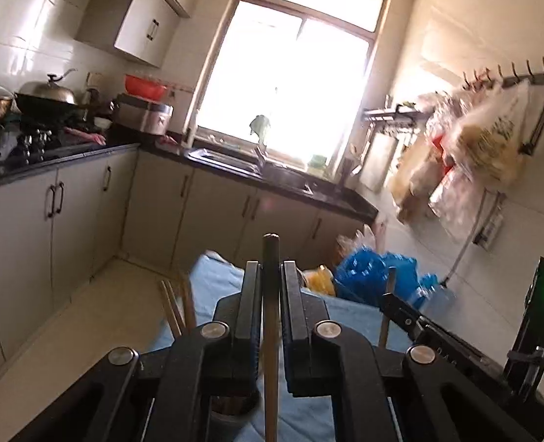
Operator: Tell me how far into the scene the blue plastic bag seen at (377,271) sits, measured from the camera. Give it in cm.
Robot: 103.5 cm
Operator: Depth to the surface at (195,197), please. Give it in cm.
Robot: 168.7 cm
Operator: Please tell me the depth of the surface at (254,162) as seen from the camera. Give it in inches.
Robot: 83.7 in
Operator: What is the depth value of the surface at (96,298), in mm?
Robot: 1367 mm
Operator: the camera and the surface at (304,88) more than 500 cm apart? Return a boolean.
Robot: false
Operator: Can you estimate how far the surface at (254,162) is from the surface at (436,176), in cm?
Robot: 132.9 cm
